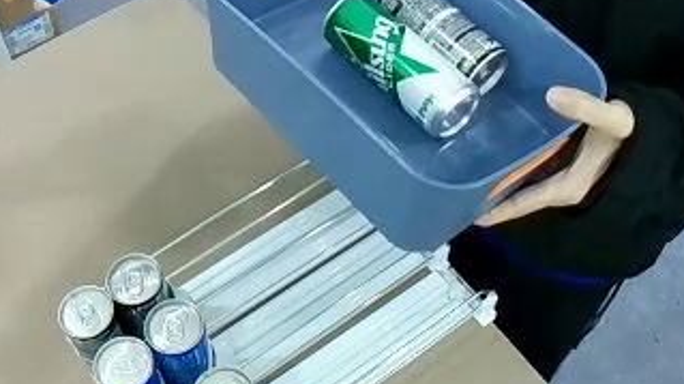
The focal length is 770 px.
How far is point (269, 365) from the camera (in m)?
0.778
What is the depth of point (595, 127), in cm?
52.2
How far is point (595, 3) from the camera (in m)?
0.616
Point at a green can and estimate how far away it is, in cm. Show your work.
Pixel: (402, 63)
Edge pixels: (381, 87), (424, 39)
Span in pixels = √((424 - 381)² + (87 - 39)²) = 64 px
Physical span ≈ 5.0 cm
Depth = focal length · physical span / span in pixels = 770 · 5.0 / 64 = 60.2 cm
